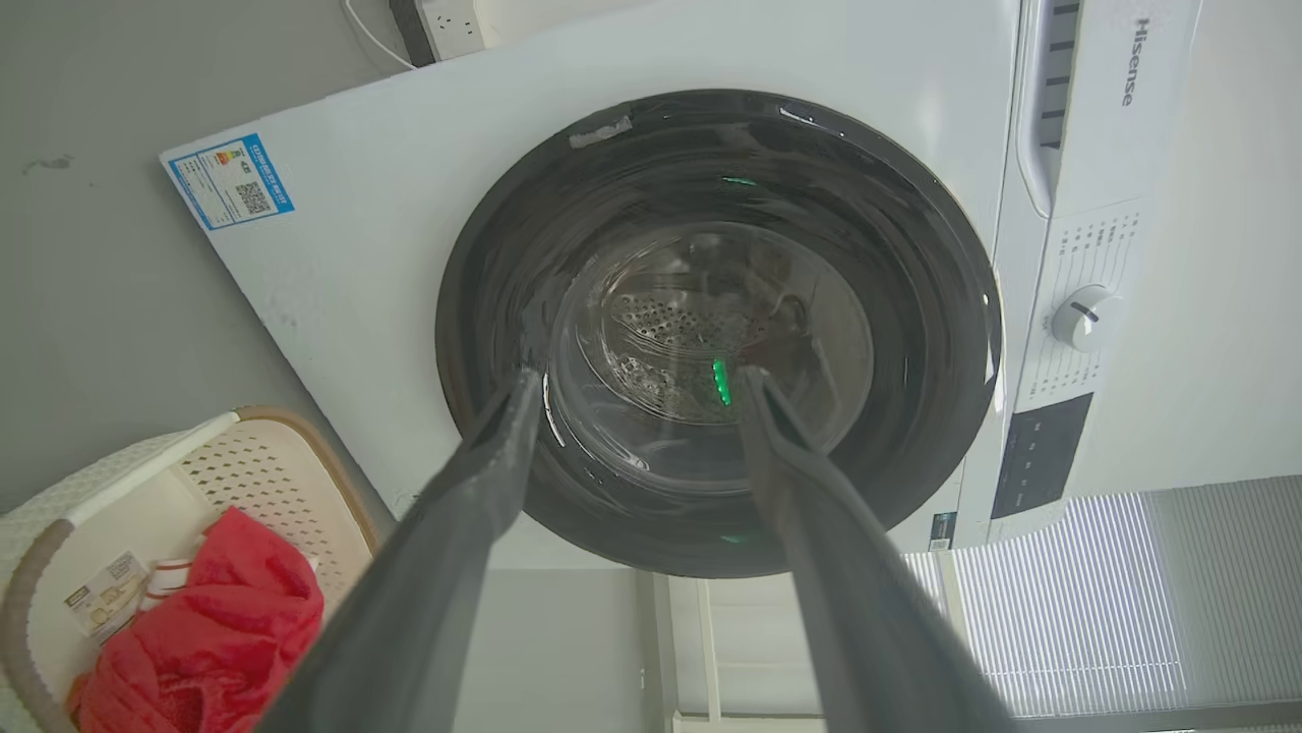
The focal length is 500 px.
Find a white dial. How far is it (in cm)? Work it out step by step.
Position in the image: (1086, 319)
Edges: (1072, 346), (1105, 289)
Apparent size = sqrt((1105 - 1072)^2 + (346 - 289)^2) = 66 px
True size: about 5.6 cm
Distance from the camera = focal length * true size / apparent size = 500 * 5.6 / 66 = 42.4 cm
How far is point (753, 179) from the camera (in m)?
0.371
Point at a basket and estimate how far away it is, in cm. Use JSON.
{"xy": [255, 464], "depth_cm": 44.7}
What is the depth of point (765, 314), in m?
0.495
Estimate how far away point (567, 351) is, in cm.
49.8
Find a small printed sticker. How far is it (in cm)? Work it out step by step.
Position in the image: (228, 179)
Edges: (218, 146), (242, 222)
Apparent size = sqrt((242 - 218)^2 + (222 - 146)^2) = 80 px
True size: about 7.2 cm
Distance from the camera = focal length * true size / apparent size = 500 * 7.2 / 80 = 45.0 cm
